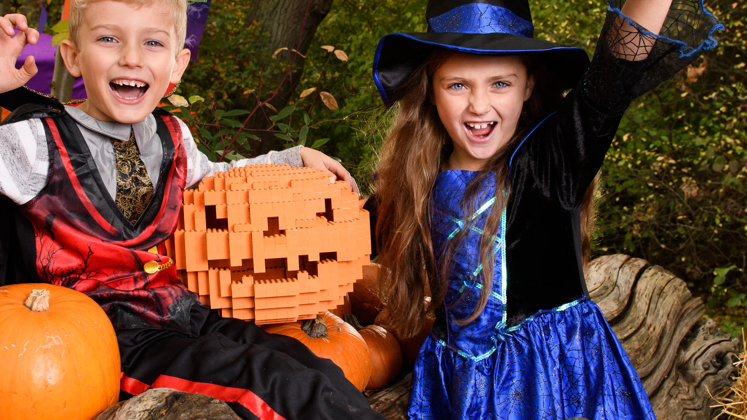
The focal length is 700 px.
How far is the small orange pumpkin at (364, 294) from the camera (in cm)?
356.4
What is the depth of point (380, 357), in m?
3.22
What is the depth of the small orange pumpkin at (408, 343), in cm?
336.7
